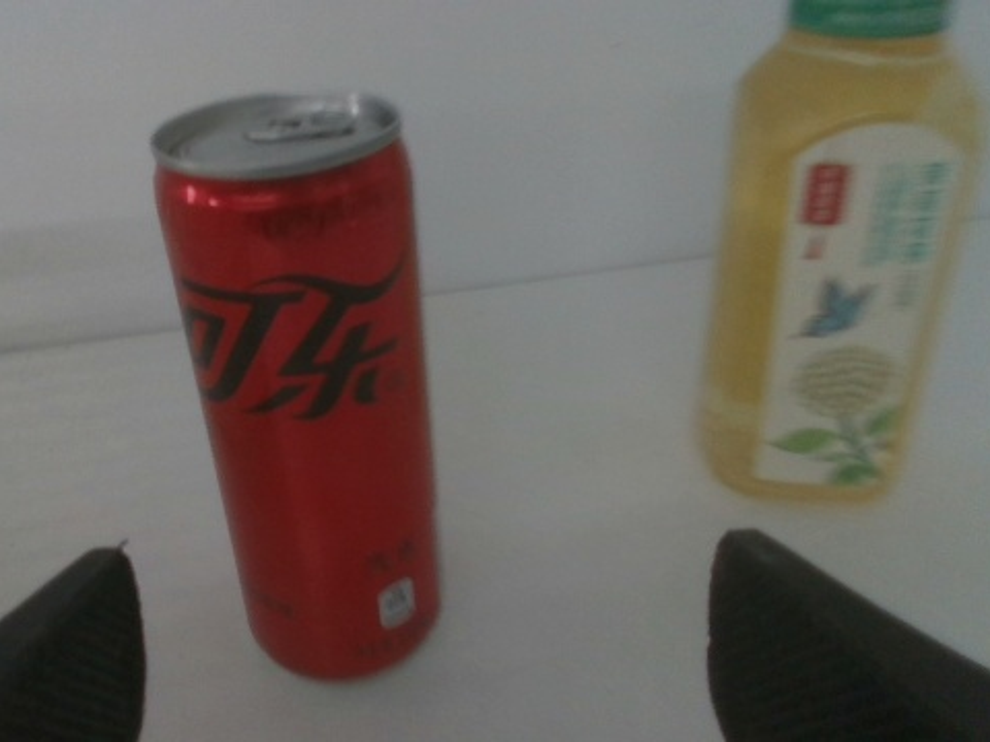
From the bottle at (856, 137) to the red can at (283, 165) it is 159 mm.
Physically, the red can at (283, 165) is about 150 mm in length.
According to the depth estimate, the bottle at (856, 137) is 242 mm from the camera.
